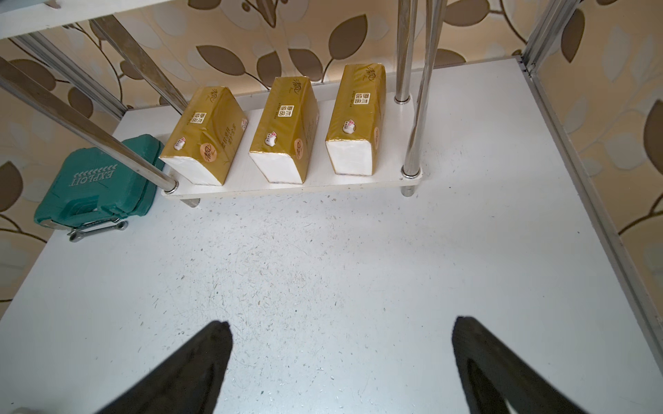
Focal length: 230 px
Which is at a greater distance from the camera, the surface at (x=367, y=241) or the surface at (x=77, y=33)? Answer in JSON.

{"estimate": "surface at (x=77, y=33)"}

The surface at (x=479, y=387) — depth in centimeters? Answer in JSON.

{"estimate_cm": 8.1}

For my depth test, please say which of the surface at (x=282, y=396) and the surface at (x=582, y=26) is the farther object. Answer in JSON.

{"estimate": "surface at (x=582, y=26)"}

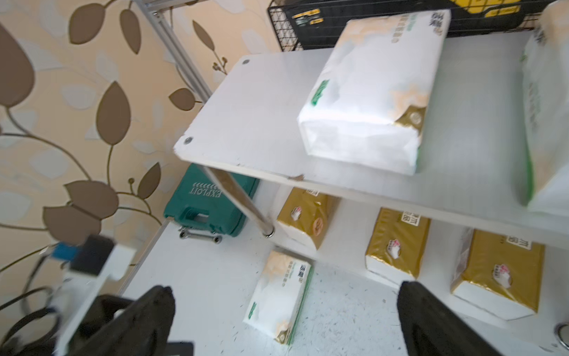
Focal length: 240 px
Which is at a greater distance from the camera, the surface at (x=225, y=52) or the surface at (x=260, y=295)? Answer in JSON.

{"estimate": "surface at (x=225, y=52)"}

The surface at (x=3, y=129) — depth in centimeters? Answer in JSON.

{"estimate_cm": 43.8}

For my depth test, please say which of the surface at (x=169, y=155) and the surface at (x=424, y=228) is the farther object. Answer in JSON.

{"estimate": "surface at (x=169, y=155)"}

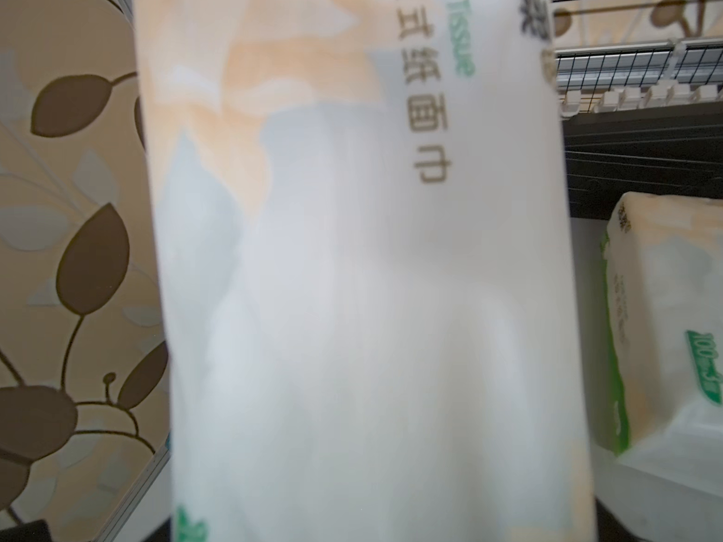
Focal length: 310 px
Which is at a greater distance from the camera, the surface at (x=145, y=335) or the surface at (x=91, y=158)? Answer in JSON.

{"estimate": "surface at (x=145, y=335)"}

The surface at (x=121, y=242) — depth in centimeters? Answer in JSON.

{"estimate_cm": 50.7}

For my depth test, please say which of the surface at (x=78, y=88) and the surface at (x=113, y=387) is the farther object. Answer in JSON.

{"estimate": "surface at (x=113, y=387)"}

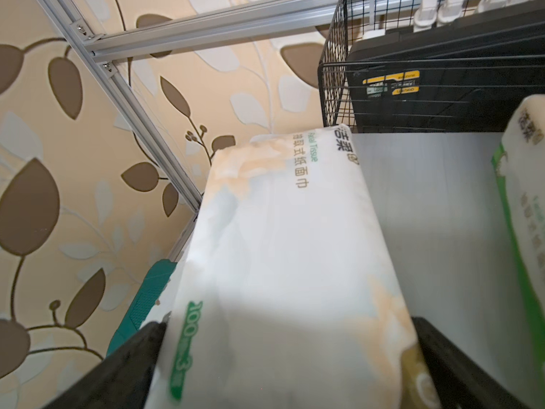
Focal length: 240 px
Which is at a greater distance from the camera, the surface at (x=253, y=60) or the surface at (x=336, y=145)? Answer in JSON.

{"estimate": "surface at (x=253, y=60)"}

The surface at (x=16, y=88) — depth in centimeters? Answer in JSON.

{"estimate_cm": 38.7}

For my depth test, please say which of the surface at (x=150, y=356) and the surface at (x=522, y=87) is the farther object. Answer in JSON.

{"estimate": "surface at (x=522, y=87)"}

